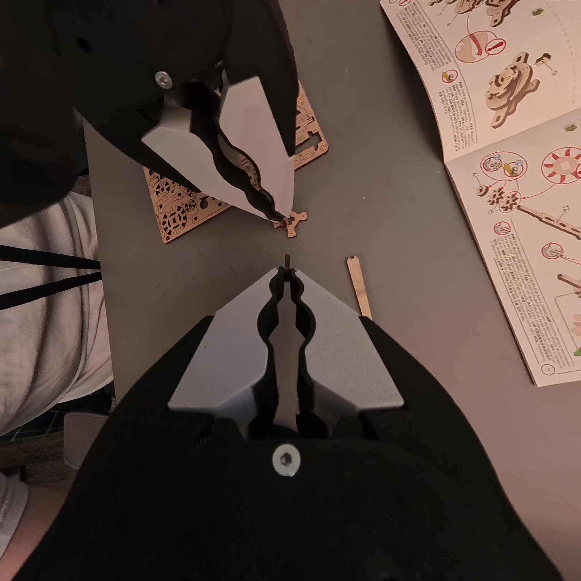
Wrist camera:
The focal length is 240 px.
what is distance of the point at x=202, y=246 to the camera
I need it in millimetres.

234 mm

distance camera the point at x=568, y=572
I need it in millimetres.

135 mm

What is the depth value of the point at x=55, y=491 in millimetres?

244 mm

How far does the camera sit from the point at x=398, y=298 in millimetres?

174 mm

